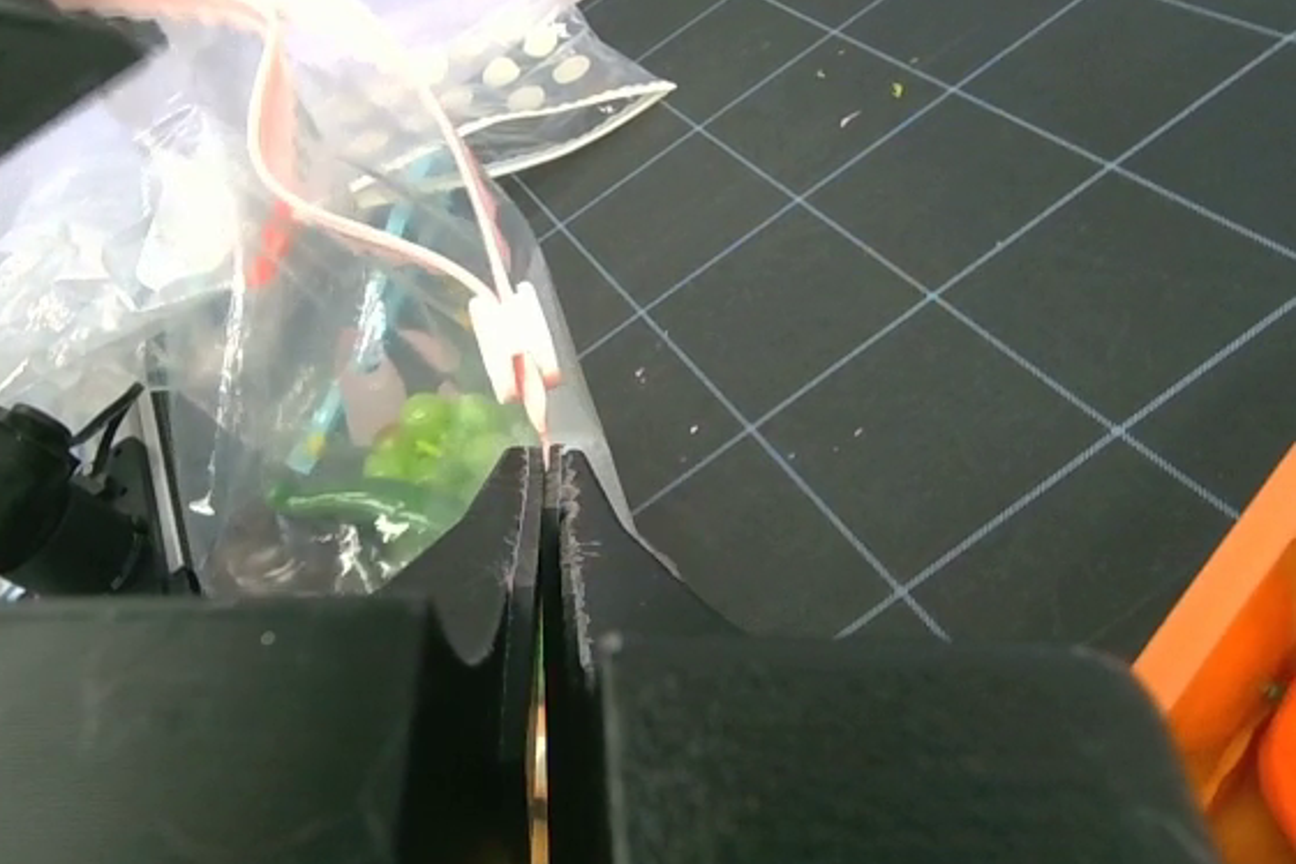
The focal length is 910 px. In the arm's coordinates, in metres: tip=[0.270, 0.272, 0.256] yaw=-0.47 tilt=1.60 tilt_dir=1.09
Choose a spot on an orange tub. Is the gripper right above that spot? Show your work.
Orange tub: pixel (1186, 668)
Spot straight below the gripper: (812, 840)
Offset right in the picture: about 0.059 m
Offset up in the picture: about -0.073 m (measured parallel to the ground, though from here the point appears above the landing spot)
Picture right, in the arm's axes = (cos(yaw), sin(yaw)) = (cos(-0.47), sin(-0.47)) = (0.892, -0.453)
Picture up, in the arm's axes = (-sin(yaw), cos(yaw)) = (0.453, 0.892)
Move = offset right * picture right + offset up * picture up = 0.059 * (0.892, -0.453) + (-0.073) * (0.453, 0.892) = (0.020, -0.092) m
Target = tip + move = (0.270, 0.272) + (0.020, -0.092) = (0.290, 0.180) m
Distance to move = sqrt(0.020^2 + (-0.092)^2) = 0.094 m
Lined up (within 0.02 m)? 0.094 >= 0.02, so no
